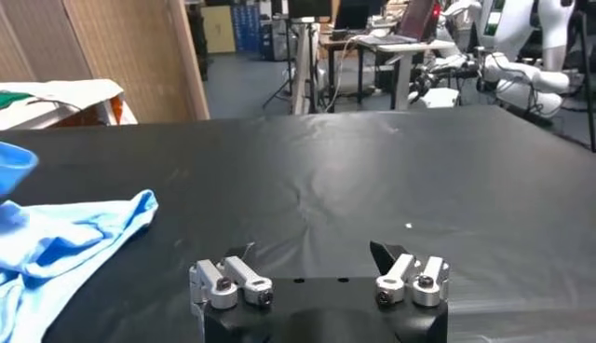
Let me know the depth of the surface at column 282, row 108. Answer: approximately 3.4 m
the surface at column 172, row 296 further than 0.18 m from cam
Yes or no? Answer: yes
Please tell me the depth of the surface at column 417, row 23 as seen from the camera. Answer: approximately 1.6 m
How far into the scene is the surface at column 522, row 195, counting from the camera? Answer: approximately 0.4 m
